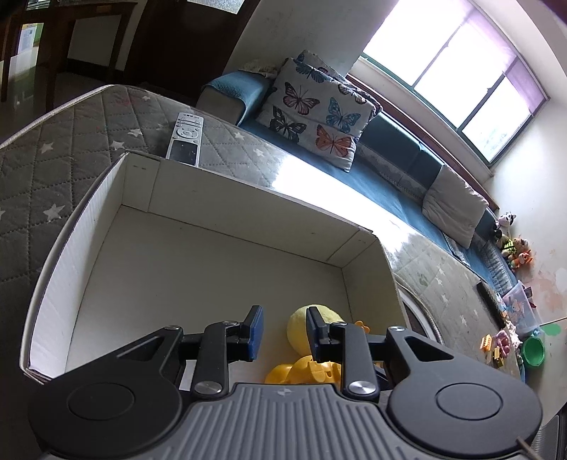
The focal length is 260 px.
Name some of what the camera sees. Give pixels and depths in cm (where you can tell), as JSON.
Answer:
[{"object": "yellow plastic animal toy", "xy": [301, 372]}, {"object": "silver remote", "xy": [186, 140], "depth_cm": 33.1}, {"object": "white cardboard box", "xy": [230, 212], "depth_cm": 24.9}, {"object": "green bowl", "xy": [533, 350]}, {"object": "star-patterned quilt", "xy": [71, 142], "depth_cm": 24.2}, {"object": "butterfly pillow", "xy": [311, 110], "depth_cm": 133.0}]

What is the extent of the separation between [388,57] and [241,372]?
274.2cm

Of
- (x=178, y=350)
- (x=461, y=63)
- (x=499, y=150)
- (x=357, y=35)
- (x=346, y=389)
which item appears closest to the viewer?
(x=346, y=389)

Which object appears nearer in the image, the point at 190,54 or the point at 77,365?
the point at 77,365

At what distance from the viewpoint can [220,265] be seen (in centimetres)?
24.6

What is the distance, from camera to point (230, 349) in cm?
9.6

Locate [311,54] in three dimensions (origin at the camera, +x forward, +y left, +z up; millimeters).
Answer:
(1274, -157, 1173)

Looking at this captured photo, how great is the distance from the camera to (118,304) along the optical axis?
0.17 meters

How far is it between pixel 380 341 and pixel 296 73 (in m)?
1.54

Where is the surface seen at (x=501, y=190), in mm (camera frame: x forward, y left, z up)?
(2108, -2376, 629)

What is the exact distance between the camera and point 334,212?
0.43m

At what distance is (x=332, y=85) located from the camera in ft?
4.18

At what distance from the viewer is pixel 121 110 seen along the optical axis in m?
0.33

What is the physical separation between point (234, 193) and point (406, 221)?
1487 millimetres

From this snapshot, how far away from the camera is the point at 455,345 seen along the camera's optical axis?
0.37 meters

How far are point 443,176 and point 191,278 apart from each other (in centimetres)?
205.2

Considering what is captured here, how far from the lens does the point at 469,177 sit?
2048 mm

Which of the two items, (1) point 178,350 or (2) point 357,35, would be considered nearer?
(1) point 178,350
